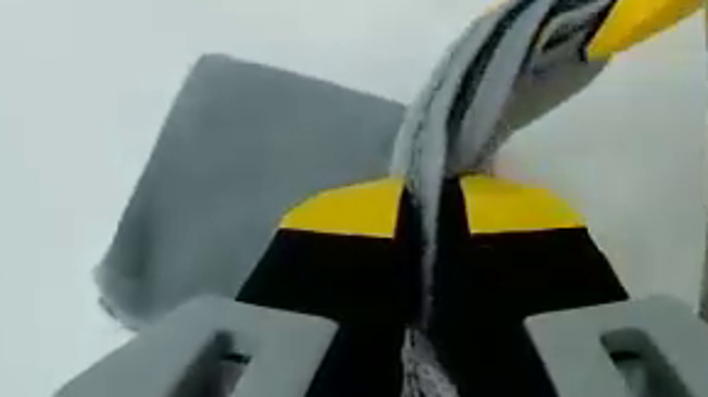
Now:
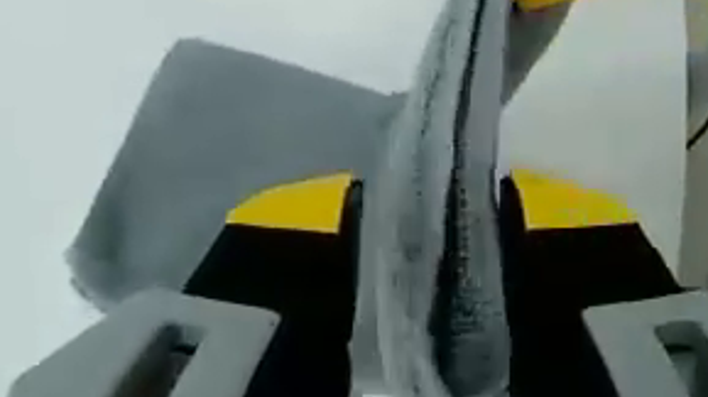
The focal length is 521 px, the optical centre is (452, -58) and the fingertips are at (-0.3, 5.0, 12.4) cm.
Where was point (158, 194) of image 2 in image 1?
[185, 209]
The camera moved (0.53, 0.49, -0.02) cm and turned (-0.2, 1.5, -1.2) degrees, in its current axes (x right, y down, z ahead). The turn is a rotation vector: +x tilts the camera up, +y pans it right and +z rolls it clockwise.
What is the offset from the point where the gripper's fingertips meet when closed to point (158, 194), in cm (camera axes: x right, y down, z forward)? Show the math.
In image 1: (185, 209)
Lens distortion: large, but it mostly cancels out here
Without the rotation = (185, 209) rotated by (0.2, -1.5, 1.2) degrees = (162, 205)
Shift in y = 205 - 194 = 11 px
Pixels from centre = 205 - (-58) = 263 px
Depth = (focal length * move down - pixels from centre * move ahead) / shift = (521 * 0.49 - 263 * (-0.02)) / 11 = (255.29 - (-5.26)) / 11 = 260.55 / 11 = 23.7 cm
Right of the camera ≈ -16.8 cm
Down from the camera ≈ 14.5 cm
From the fingertips = (right, down, depth) - fingertips = (-16.8, 14.5, 23.7) - (-0.3, 5.0, 12.4) = (-16.5, 9.5, 11.3) cm
Between the fingers? no
